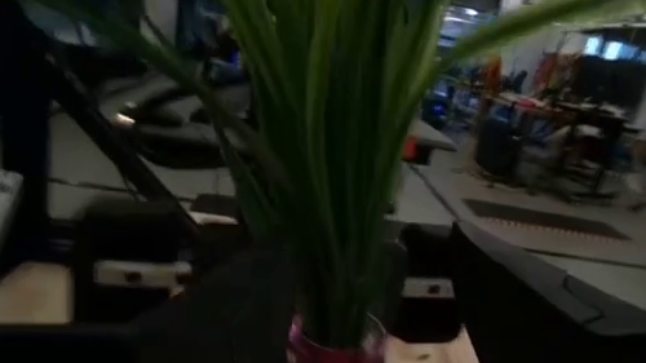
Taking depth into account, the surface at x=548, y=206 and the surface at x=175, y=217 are 4242 millimetres apart.
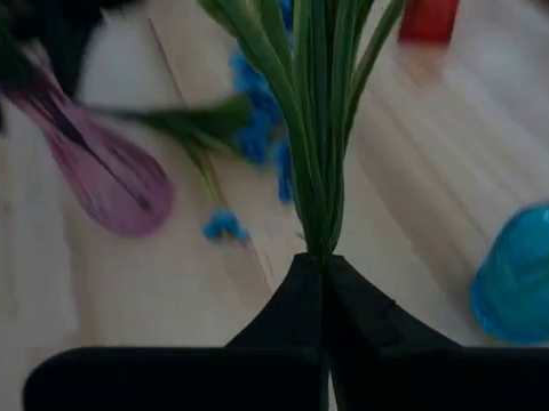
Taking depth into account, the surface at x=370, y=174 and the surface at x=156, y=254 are 183 millimetres apart.
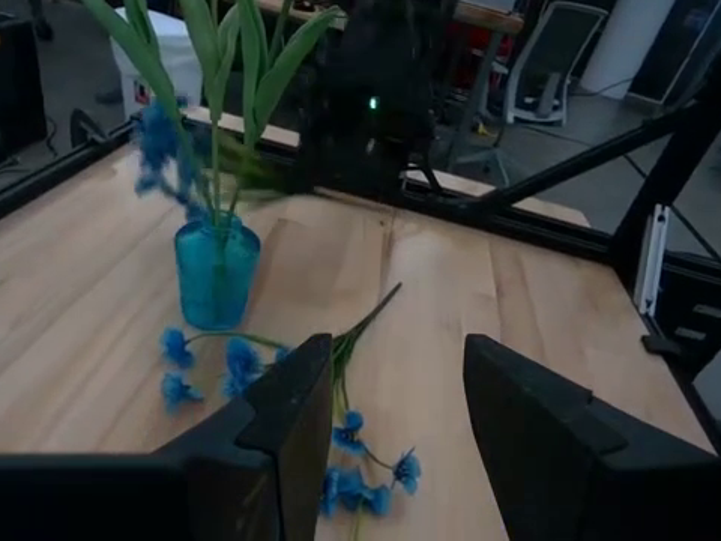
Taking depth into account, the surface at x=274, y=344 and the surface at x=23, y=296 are 216 millimetres apart.
